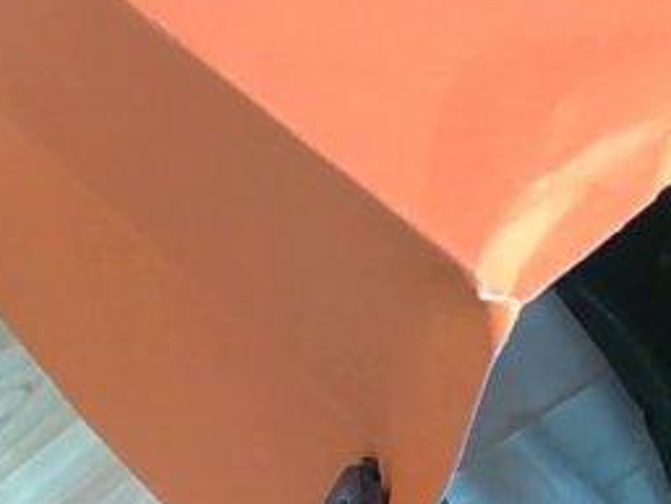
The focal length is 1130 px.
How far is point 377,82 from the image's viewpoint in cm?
11.5

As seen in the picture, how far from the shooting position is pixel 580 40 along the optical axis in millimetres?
114

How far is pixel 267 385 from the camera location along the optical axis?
152 millimetres

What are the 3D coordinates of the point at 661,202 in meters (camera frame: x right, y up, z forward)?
(0.068, 0.010, 0.232)

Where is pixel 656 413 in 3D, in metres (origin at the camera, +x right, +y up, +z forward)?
(0.061, -0.031, 0.210)

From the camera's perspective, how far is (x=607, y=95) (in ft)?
0.36

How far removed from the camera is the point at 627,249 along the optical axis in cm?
22.4

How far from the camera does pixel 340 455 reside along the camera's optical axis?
0.471 feet

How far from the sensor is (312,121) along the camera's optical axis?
4.49 inches

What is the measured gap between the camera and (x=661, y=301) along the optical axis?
8.55 inches

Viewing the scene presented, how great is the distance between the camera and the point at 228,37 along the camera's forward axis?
4.78 inches
